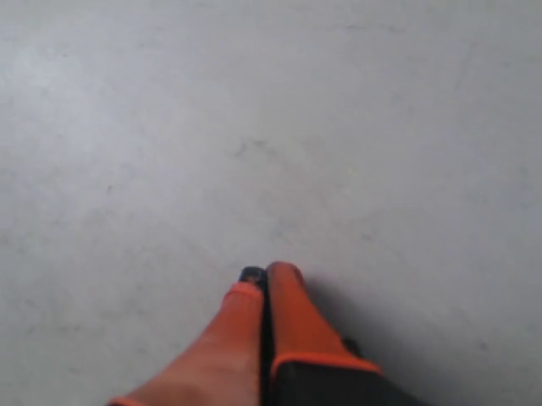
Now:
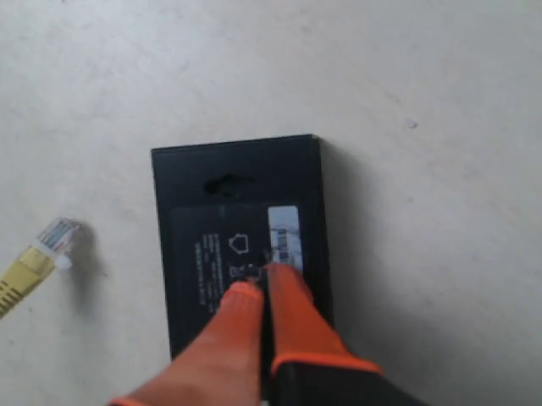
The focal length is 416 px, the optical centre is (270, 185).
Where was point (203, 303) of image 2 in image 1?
out of view
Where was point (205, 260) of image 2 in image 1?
out of view
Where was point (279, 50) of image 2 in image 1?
[344, 253]
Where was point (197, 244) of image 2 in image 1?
out of view
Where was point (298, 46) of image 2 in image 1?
[366, 251]
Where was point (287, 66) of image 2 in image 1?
[354, 271]
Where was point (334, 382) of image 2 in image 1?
on the gripper
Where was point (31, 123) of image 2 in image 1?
[45, 316]
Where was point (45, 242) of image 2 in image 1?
out of view
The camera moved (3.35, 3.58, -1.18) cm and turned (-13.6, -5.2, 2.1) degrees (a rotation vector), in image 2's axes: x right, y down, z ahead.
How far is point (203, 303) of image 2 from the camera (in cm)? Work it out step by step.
Match in image 1: out of view, so can't triangulate
Depth ≈ 13.1 cm
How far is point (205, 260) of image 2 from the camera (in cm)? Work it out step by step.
Match in image 1: out of view, so can't triangulate
Depth ≈ 13.0 cm
